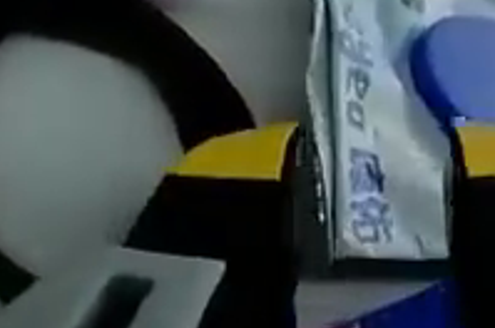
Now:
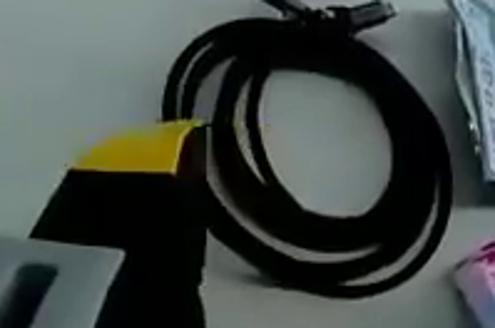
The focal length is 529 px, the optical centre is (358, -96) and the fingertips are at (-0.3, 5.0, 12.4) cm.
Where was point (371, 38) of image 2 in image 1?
[178, 4]
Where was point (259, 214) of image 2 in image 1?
out of view
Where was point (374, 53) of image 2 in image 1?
[177, 29]
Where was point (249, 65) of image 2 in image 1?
out of view
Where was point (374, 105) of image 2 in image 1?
[166, 107]
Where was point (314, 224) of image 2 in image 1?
[0, 265]
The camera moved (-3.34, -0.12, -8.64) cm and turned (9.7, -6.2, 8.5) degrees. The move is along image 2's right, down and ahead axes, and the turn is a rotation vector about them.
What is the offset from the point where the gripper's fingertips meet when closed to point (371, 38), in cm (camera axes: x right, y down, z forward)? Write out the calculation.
In image 1: (178, 4)
Lens distortion: large, but it mostly cancels out here
With the camera's turn undone = (178, 4) rotated by (-9.7, 6.2, -8.5) degrees = (256, 118)
Disparity in x = 256 − 371 = -115 px
Pixels from centre = 256 − 358 = -102 px
Depth = (focal length × move right − pixels from centre × move ahead) ÷ disparity = (529 × (-3.34) − (-102) × (-8.64)) ÷ (-115) = (-1766.86 − 881.28) ÷ (-115) = -2648.14 ÷ (-115) = 23.0 cm
Right of the camera ≈ 0.6 cm
Down from the camera ≈ 6.0 cm
From the fingertips = (right, down, depth) − fingertips = (0.6, 6.0, 23.0) − (-0.3, 5.0, 12.4) = (0.9, 1.0, 10.6) cm
Between the fingers? no
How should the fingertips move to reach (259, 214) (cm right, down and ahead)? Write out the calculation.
In image 1: out of view, so can't triangulate
Depth by eye ≈ 15.3 cm
Right of the camera ≈ -3.3 cm
Down from the camera ≈ 10.4 cm
From the fingertips = (right, down, depth) − fingertips = (-3.3, 10.4, 15.3) − (-0.3, 5.0, 12.4) = (-3.0, 5.4, 2.9) cm
Between the fingers? no
